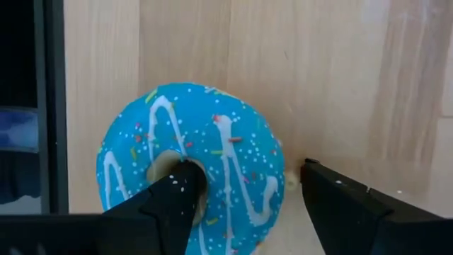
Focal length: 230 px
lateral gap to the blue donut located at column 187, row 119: left: 1.0 inches
